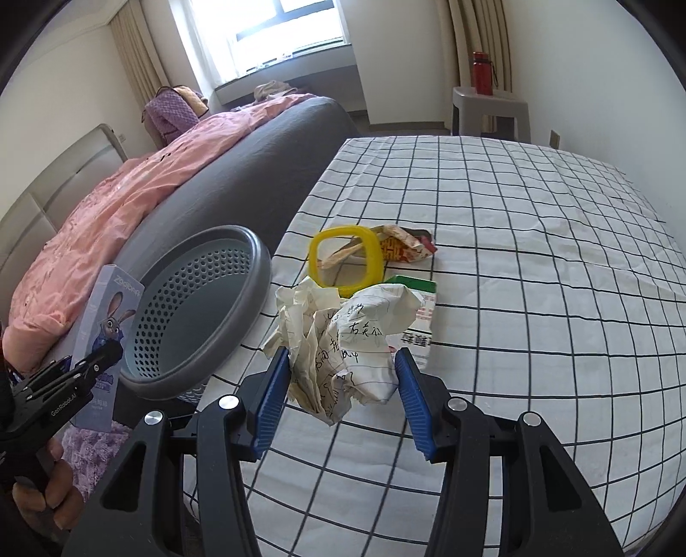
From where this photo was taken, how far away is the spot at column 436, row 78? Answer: 1314 millimeters
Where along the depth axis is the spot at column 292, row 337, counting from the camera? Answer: 110 millimeters
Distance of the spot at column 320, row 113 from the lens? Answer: 856 millimeters
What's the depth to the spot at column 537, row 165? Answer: 347 millimeters
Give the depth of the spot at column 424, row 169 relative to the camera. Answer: 386 millimeters
